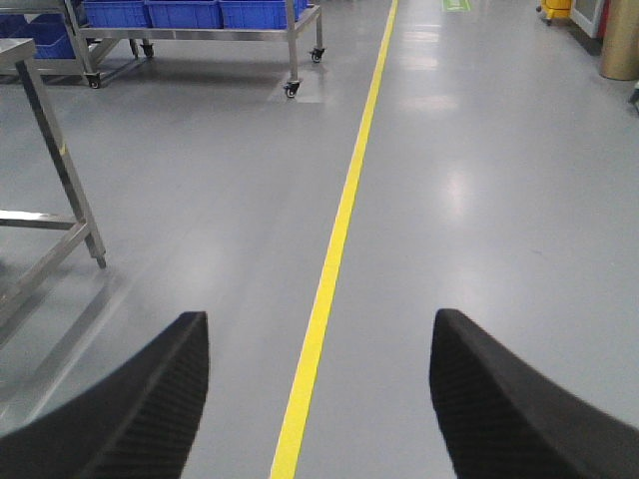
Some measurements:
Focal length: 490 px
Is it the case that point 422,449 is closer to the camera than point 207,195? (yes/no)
yes
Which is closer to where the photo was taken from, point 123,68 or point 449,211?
point 449,211
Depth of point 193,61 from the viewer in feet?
around 12.7 feet
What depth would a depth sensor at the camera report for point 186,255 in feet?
around 6.0 feet
